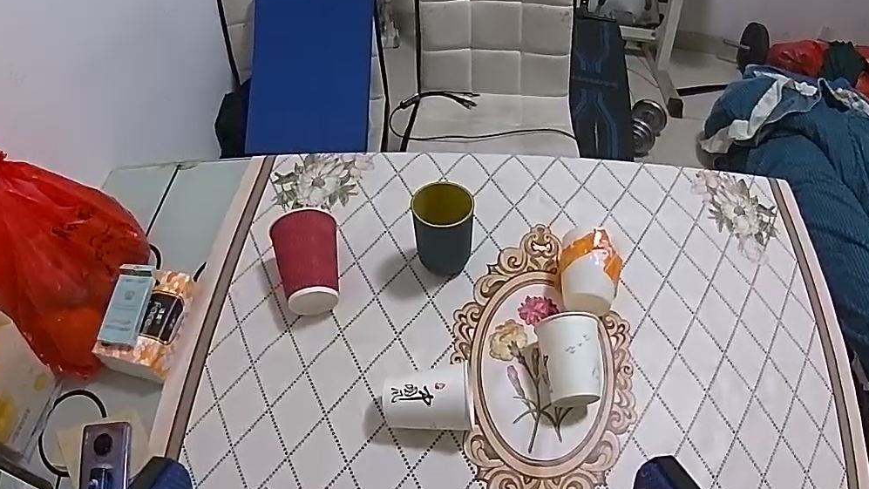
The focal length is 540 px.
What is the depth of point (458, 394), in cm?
51.1
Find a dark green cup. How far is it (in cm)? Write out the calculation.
Location: (444, 208)
Endpoints: (442, 180), (442, 275)
Size in pixels = 275 - 180 = 95 px
True size ≈ 11.5 cm
Distance = focal length · true size / size in pixels = 540 · 11.5 / 95 = 65.4 cm
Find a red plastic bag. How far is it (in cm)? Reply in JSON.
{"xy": [47, 240], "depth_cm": 55.0}
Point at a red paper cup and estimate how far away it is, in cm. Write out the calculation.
Location: (303, 235)
Endpoints: (302, 209), (306, 314)
Size in pixels = √((306 - 302)² + (314 - 209)²) = 105 px
True size ≈ 12.6 cm
Distance = focal length · true size / size in pixels = 540 · 12.6 / 105 = 64.8 cm
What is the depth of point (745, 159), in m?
1.51
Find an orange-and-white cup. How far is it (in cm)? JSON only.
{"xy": [589, 263], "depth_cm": 58.1}
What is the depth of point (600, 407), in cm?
55.9
